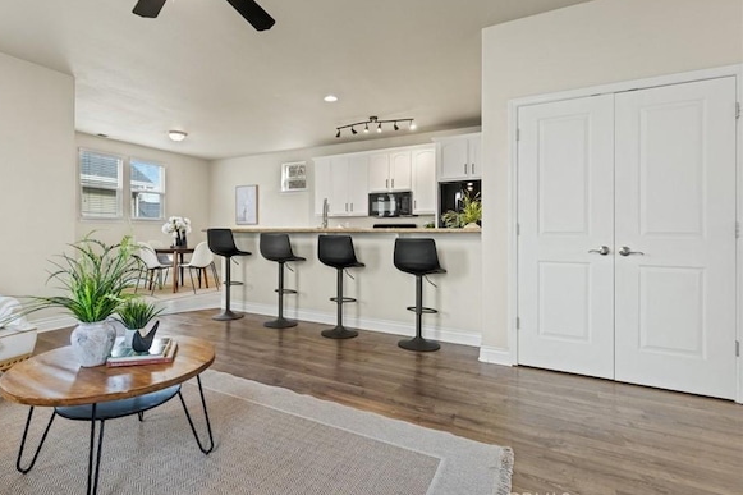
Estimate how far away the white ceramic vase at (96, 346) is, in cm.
166.5
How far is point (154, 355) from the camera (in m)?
1.74
